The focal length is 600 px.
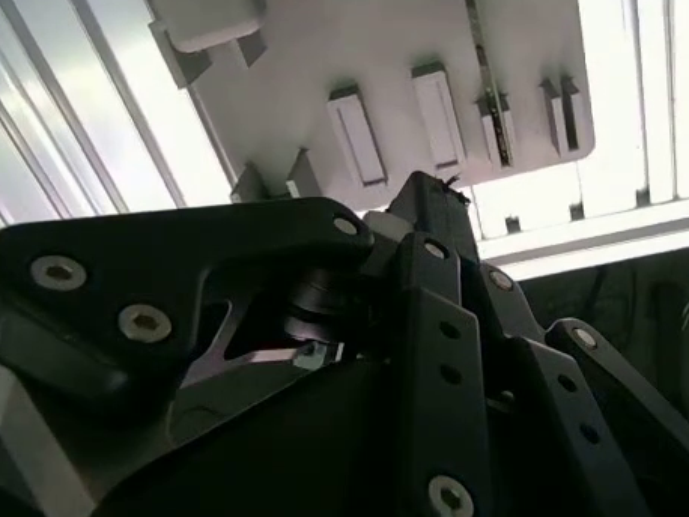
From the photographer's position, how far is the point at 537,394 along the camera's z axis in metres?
0.088

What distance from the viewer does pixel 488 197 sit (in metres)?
0.359

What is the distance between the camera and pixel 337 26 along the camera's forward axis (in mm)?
306

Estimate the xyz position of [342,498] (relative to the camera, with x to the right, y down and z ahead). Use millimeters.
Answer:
(0, 27, 68)

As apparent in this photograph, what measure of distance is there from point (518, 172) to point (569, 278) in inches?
42.44

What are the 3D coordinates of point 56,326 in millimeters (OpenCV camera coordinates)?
(-32, 8, 69)

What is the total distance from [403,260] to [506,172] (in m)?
0.248

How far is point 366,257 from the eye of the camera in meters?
0.113

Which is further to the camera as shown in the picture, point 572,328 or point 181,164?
point 181,164

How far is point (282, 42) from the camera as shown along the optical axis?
31.4cm

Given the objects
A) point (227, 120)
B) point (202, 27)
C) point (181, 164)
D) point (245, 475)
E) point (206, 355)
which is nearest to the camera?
point (245, 475)

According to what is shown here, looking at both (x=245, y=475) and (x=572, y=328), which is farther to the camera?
(x=572, y=328)

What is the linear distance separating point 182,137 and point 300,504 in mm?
321

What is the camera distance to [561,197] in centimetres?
35.4

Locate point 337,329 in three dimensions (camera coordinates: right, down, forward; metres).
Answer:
(-0.001, 0.013, 0.111)

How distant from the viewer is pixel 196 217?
95mm

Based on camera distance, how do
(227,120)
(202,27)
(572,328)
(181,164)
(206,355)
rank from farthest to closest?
(181,164)
(227,120)
(202,27)
(572,328)
(206,355)

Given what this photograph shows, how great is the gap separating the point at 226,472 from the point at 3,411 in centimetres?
3.1

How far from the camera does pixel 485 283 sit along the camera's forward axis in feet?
0.399

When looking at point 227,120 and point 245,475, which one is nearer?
point 245,475

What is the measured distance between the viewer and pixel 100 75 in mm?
343

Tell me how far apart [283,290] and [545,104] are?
0.835ft
